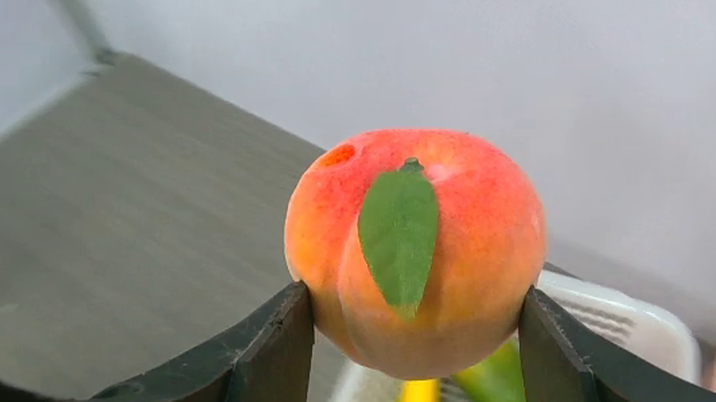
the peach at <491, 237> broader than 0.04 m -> yes
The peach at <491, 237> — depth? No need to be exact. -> 12 cm
